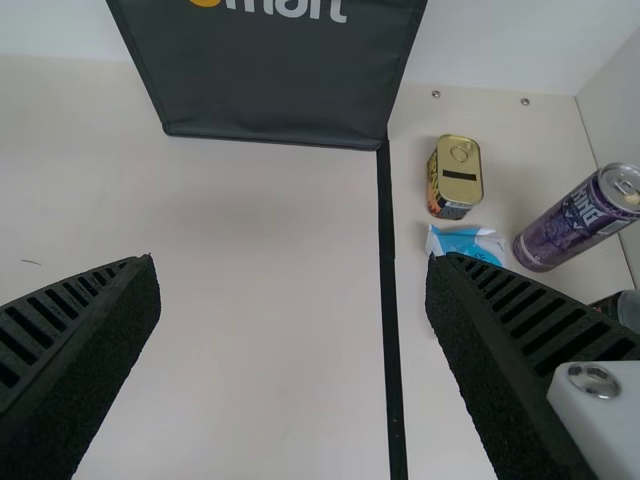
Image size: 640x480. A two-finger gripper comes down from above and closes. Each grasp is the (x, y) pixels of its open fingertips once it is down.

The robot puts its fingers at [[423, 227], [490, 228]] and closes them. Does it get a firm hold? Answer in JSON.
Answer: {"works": false, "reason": "slips"}

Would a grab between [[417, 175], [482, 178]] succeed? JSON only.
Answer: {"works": true}

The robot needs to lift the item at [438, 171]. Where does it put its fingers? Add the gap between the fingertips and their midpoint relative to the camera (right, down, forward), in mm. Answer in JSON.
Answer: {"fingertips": [[416, 184], [484, 198]], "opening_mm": 89, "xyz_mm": [166, -62, 502]}

